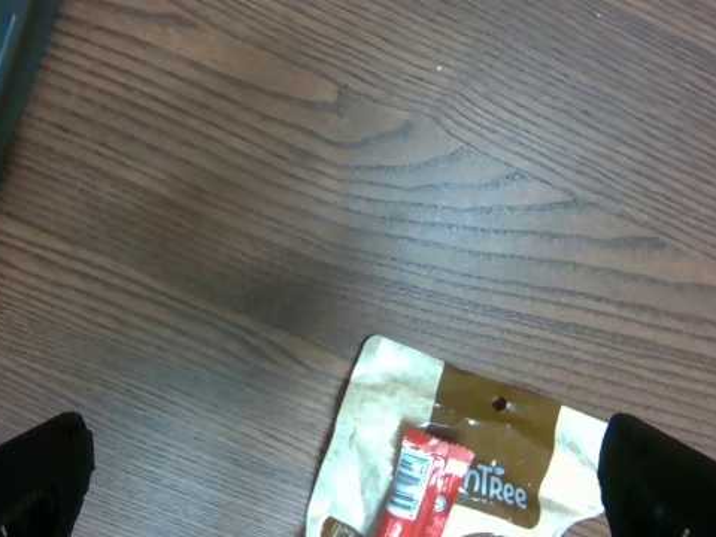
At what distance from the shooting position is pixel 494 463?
252 millimetres

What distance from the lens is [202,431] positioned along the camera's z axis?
0.254 m

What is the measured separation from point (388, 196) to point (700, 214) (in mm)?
165

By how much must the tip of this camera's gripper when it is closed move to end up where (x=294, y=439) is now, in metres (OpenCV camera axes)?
(-0.029, 0.058, 0.163)

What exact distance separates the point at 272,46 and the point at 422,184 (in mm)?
99

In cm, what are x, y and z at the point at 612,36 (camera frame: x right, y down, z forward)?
(12.6, -11.5, 24.2)

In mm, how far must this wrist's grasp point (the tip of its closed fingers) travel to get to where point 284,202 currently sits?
164

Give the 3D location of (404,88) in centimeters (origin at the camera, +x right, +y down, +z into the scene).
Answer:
(2.3, -8.8, 23.8)

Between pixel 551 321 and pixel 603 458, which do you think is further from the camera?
pixel 551 321

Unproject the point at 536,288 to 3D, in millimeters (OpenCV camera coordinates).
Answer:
(93, 11, 257)

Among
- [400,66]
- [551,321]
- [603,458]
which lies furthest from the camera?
[551,321]

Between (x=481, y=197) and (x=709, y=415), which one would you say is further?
(x=709, y=415)

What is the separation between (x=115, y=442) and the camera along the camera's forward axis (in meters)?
0.251

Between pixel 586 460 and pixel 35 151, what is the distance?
10.21 inches

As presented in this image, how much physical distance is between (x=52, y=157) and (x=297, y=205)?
0.398 ft

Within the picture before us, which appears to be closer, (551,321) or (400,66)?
(400,66)

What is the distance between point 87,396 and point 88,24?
184 mm

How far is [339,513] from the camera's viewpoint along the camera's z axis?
10.46 inches

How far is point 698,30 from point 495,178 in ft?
0.405

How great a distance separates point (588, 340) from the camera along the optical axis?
26.3cm

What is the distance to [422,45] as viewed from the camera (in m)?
0.236

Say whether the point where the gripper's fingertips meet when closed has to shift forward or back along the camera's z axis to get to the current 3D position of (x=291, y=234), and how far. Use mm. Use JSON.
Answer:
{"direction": "forward", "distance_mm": 148}

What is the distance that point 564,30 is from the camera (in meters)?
0.240

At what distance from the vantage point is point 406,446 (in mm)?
234

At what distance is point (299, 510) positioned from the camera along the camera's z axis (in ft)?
0.867

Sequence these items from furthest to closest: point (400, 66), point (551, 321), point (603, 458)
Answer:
point (551, 321), point (400, 66), point (603, 458)

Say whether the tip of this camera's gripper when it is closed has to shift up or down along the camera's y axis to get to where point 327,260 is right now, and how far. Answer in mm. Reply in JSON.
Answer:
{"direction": "up", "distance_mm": 38}
